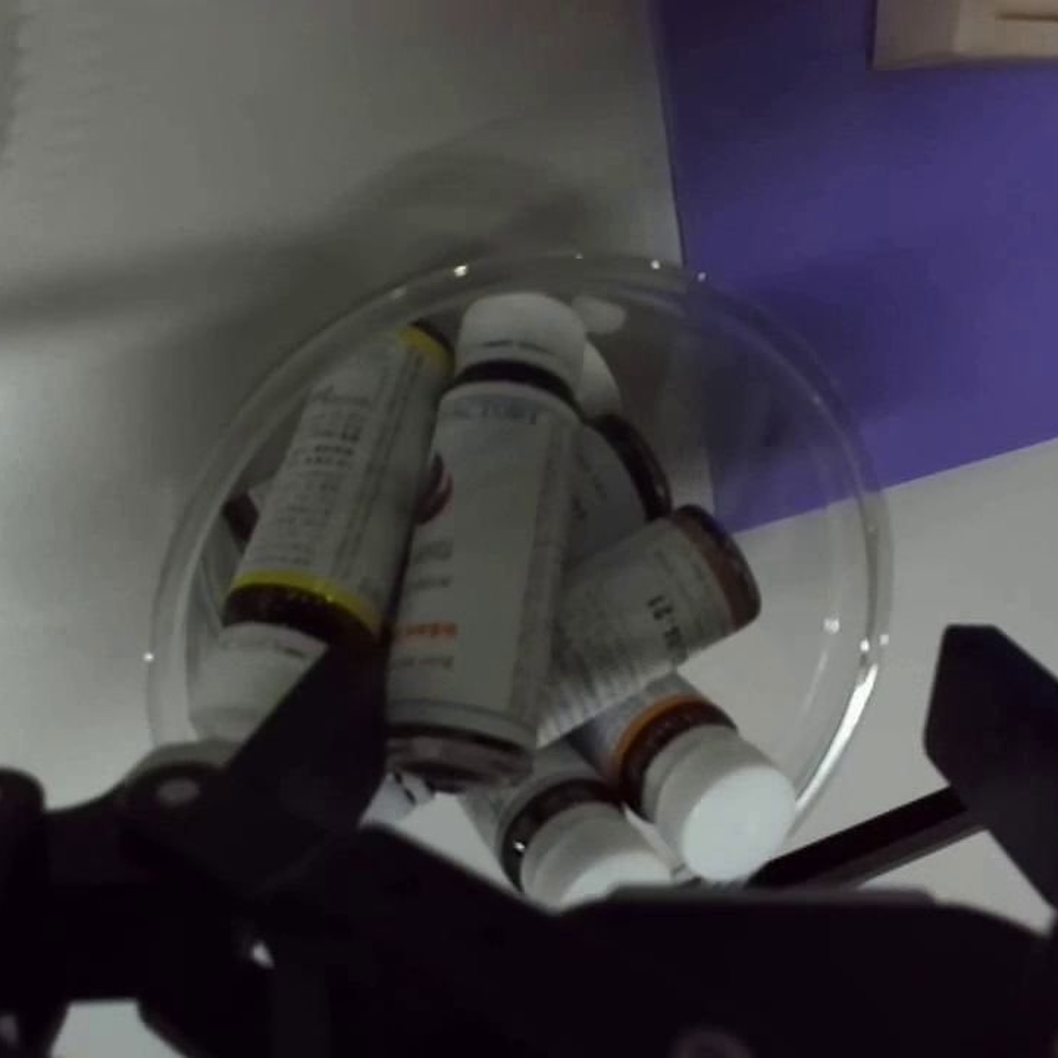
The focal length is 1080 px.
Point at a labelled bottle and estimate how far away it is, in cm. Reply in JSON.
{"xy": [660, 744], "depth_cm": 19.7}
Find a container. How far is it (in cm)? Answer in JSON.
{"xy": [707, 362], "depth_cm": 23.8}
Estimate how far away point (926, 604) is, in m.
0.276
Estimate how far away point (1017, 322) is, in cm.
25.7
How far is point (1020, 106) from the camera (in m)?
0.240
